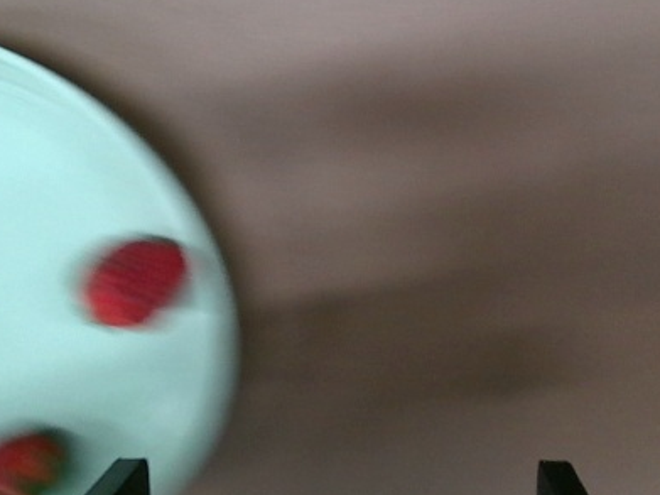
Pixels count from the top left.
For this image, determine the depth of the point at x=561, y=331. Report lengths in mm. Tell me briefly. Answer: Looks like 240 mm.
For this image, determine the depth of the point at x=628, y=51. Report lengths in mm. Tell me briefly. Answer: Looks like 204 mm.
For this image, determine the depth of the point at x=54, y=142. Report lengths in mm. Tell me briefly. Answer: Looks like 224 mm.
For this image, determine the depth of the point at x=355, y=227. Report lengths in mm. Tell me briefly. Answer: Looks like 233 mm.
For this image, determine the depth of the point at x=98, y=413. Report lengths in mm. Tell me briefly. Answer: Looks like 261 mm.
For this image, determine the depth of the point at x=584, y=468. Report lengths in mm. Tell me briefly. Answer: Looks like 259 mm.
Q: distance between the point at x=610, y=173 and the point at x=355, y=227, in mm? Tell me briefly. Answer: About 91 mm, straight-line.
